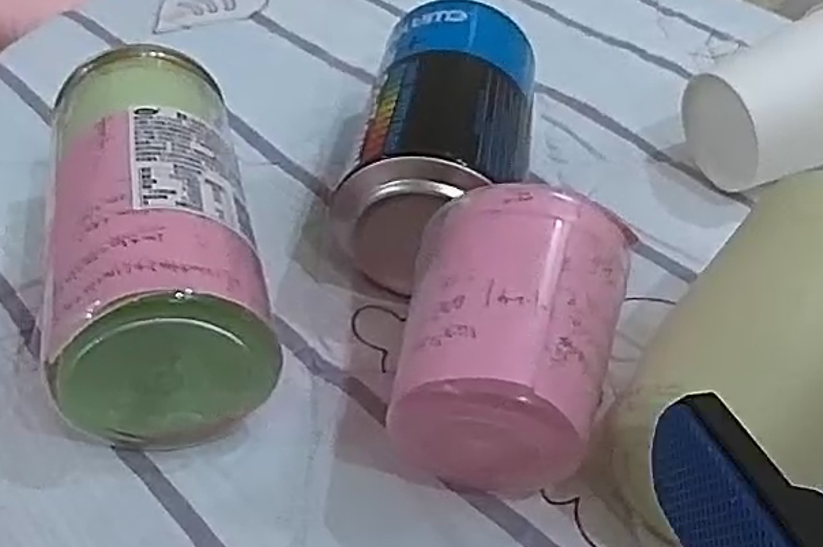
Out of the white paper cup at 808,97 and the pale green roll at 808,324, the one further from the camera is the white paper cup.
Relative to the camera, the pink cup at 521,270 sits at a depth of 21.0 cm.
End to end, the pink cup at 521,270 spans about 8.4 cm.
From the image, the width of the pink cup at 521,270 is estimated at 5.4 cm.
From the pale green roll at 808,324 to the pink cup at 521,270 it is 7.8 cm.
